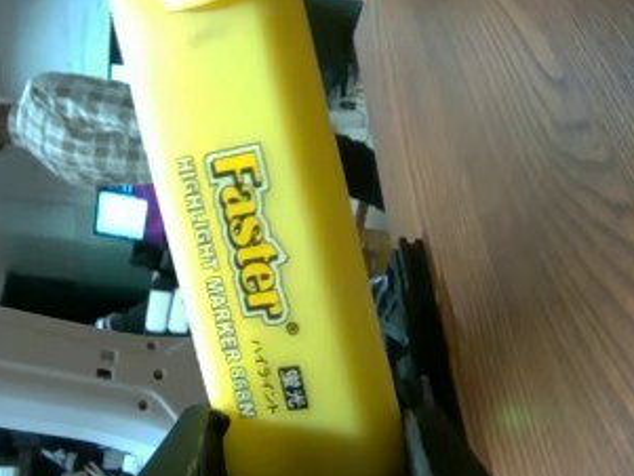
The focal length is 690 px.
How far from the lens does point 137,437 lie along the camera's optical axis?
14.01 inches

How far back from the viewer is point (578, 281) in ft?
1.11

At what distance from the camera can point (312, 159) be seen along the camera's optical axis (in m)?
0.08

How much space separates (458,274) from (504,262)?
6.6 cm

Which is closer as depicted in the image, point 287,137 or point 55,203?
point 287,137

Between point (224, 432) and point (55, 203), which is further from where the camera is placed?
point (55, 203)

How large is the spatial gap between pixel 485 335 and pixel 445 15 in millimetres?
273

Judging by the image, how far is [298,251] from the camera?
0.267 feet

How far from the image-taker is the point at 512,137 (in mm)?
420

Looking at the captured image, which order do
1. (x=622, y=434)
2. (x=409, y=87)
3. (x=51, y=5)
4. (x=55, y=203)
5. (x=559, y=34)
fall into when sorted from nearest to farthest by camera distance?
(x=622, y=434) < (x=559, y=34) < (x=409, y=87) < (x=51, y=5) < (x=55, y=203)

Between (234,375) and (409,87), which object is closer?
(234,375)

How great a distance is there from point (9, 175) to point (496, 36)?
4.13 m

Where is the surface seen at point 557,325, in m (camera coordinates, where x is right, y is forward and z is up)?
(0.124, 0.353, -0.045)

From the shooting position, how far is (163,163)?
3.24 inches

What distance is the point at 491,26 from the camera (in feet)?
1.52

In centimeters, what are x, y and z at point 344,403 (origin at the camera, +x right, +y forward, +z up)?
(0.3, 8.4, -2.0)

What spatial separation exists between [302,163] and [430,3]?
557 millimetres

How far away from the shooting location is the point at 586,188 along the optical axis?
338 mm

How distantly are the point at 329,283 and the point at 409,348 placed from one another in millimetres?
409

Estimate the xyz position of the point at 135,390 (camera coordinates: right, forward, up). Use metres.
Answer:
(-0.092, 0.355, -0.077)

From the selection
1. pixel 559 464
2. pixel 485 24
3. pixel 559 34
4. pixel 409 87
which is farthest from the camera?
pixel 409 87

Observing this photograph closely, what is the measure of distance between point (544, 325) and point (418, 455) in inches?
12.18

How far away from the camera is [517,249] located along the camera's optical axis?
1.318 ft
